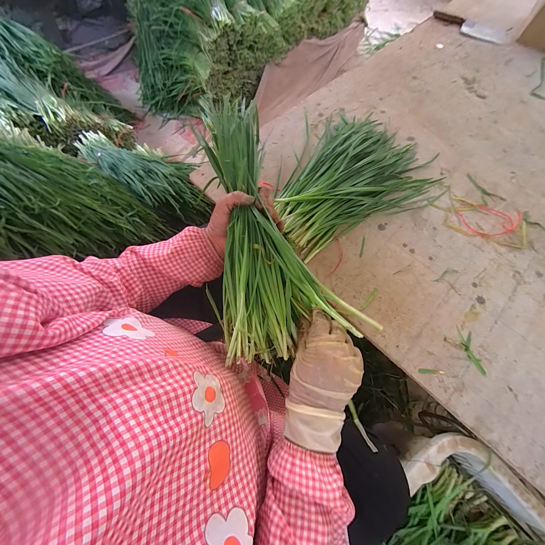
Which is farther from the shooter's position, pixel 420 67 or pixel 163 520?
pixel 420 67

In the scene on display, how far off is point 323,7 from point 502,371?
5.124 feet

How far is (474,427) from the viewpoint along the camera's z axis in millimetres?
382

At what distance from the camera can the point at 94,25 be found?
150.8 cm

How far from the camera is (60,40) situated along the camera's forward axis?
1.286 metres

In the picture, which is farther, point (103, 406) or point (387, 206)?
point (387, 206)

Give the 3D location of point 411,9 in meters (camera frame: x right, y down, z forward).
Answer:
(1.011, -1.916, 1.706)

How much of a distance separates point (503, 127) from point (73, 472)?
108.7 centimetres

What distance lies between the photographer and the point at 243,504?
206mm

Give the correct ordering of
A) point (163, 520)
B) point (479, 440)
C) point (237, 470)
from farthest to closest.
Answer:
point (479, 440), point (237, 470), point (163, 520)

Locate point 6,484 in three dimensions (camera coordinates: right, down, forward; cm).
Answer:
(-15.0, 11.9, 13.2)

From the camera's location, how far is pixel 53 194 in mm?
529

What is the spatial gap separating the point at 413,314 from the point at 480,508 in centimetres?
35.7

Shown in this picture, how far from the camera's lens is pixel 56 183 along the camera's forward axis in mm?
556

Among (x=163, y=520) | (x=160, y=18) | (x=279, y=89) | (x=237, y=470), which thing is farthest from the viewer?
(x=279, y=89)

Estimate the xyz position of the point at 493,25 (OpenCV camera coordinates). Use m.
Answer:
(0.838, -0.938, 0.890)

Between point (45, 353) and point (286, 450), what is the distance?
0.233 m

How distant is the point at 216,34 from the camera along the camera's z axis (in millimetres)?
884

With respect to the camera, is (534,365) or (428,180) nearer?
(534,365)

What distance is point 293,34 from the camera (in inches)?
42.36

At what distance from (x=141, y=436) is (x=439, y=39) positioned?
4.395ft

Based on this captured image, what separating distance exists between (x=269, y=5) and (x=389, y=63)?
64.4 centimetres

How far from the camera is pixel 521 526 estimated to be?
397 mm
